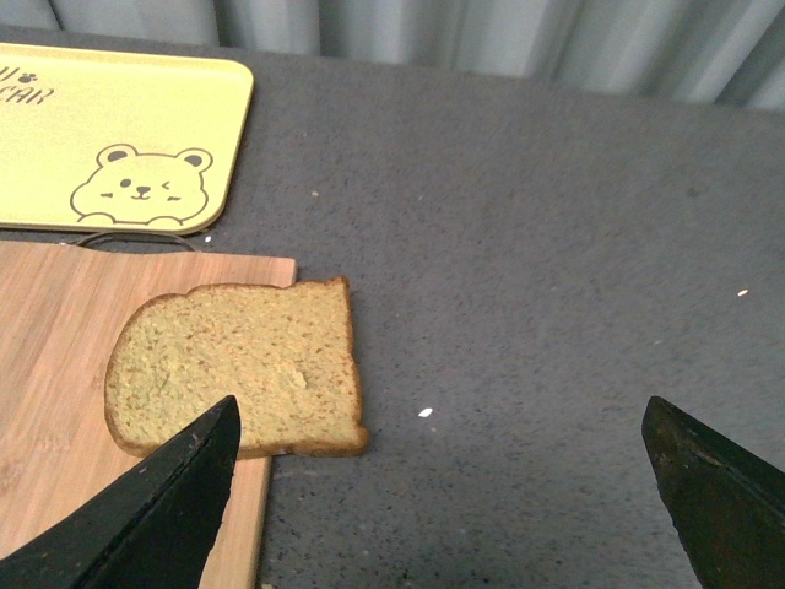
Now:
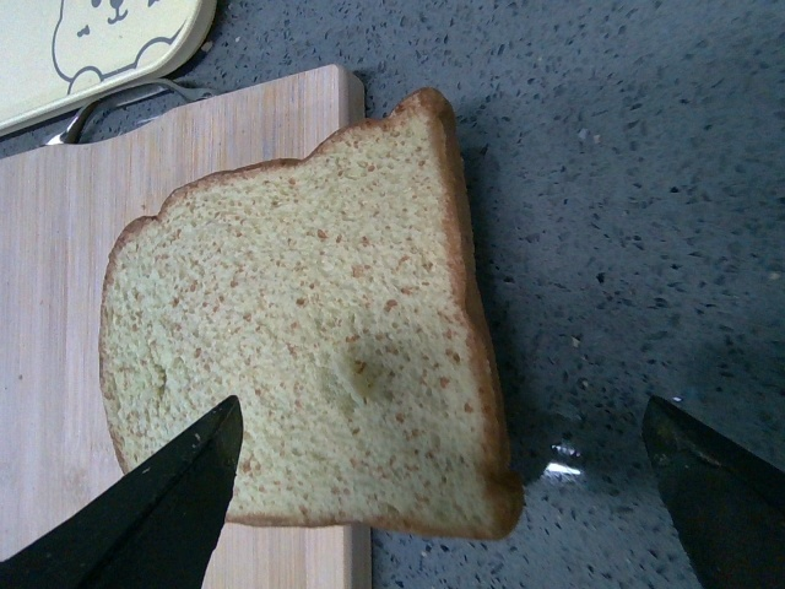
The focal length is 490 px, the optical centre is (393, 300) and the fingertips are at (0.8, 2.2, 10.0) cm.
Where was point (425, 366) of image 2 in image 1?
[332, 375]
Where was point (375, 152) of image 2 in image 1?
[319, 292]
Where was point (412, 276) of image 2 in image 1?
[330, 340]
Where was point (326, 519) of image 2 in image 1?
[272, 444]
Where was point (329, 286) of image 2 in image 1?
[290, 339]
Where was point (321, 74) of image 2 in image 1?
[285, 260]
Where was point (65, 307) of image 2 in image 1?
[44, 342]
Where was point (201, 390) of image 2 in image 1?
[198, 382]
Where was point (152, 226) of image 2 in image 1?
[180, 299]
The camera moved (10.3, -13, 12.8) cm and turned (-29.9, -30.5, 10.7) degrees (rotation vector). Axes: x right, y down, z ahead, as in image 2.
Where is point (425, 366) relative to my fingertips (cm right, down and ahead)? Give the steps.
Same point in image 1: (332, 375)
Lens distortion: small
Without the rotation = (332, 375) rotated by (29.9, 30.5, -10.7) degrees = (605, 83)
Parallax in y = 83 − 366 = -283 px
Pixels from centre = 83 − 300 = -217 px
Depth = (focal length × move down − pixels from centre × move ahead) / parallax = (490 × (-13) − (-217) × 12.8) / (-283) = (-6370 − (-2777.6)) / (-283) = -3592.4 / (-283) = 12.7 cm
Right of the camera = (x − centre x) × depth / focal length = (425 − 393) × 12.7 / 490 = 0.8 cm
Down from the camera = (y − centre y) × depth / focal length = (366 − 300) × 12.7 / 490 = 1.7 cm
From the fingertips = (right, down, depth) − fingertips = (0.8, 1.7, 12.7) − (0.8, 2.2, 10.0) = (0.0, -0.5, 2.7) cm
Would the fingertips close on that exact spot? no
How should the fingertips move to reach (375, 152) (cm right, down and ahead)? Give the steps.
Same point in image 1: (319, 292)
Lens distortion: small
Without the rotation = (319, 292) rotated by (29.9, 30.5, -10.7) degrees = (576, -20)
Parallax in x = 576 − 375 = 201 px
Pixels from centre = 576 − 393 = 183 px
Depth = (focal length × move right − pixels from centre × move ahead) / parallax = (490 × 10.3 − 183 × 12.8) / 201 = (5047 − 2342.4) / 201 = 2704.6 / 201 = 13.5 cm
Right of the camera = (x − centre x) × depth / focal length = (375 − 393) × 13.5 / 490 = -0.5 cm
Down from the camera = (y − centre y) × depth / focal length = (152 − 300) × 13.5 / 490 = -4.1 cm
From the fingertips = (right, down, depth) − fingertips = (-0.5, -4.1, 13.5) − (0.8, 2.2, 10.0) = (-1.3, -6.3, 3.5) cm
Would the fingertips close on that exact spot? no
